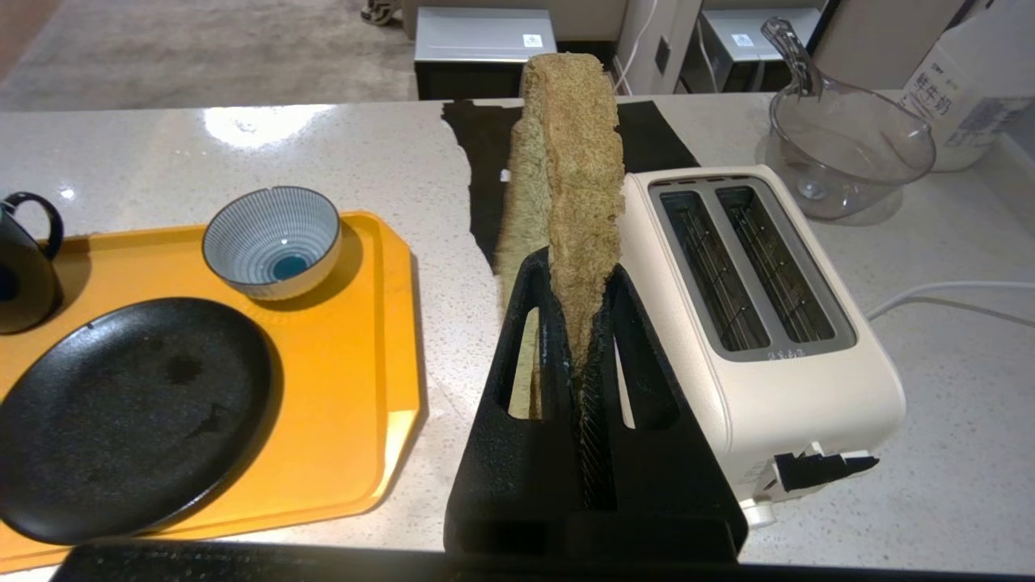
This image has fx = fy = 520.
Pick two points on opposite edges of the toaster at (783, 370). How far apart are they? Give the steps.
Real size: about 22.7 cm
Opposite edges: (682, 169), (839, 479)
Apparent size = sqrt((839 - 682)^2 + (479 - 169)^2) = 347 px
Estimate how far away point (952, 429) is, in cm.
45.7
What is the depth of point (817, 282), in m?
0.33
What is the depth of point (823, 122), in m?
0.61
